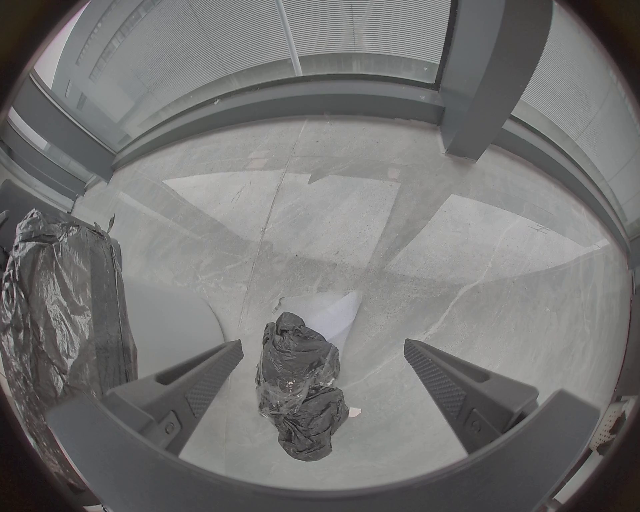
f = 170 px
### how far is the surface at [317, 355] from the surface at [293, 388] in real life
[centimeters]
About 3 cm.

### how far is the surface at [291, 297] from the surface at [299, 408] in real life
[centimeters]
About 12 cm.

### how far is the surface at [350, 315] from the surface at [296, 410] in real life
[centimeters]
About 11 cm.

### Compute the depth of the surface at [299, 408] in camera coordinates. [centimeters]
About 11 cm.

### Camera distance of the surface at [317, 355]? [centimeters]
About 13 cm.

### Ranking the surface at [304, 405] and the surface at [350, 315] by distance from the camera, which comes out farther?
The surface at [350, 315].

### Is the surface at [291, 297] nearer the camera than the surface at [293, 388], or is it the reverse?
The surface at [293, 388].

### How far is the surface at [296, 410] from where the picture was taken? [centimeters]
About 11 cm.

